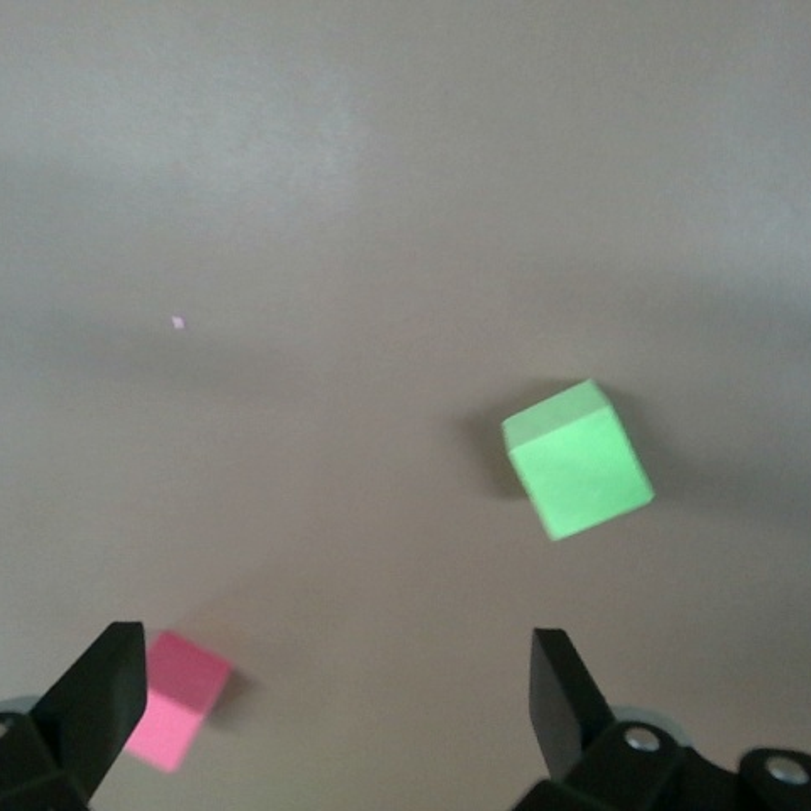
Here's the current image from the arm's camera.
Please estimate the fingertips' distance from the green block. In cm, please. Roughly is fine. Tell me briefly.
23 centimetres, roughly.
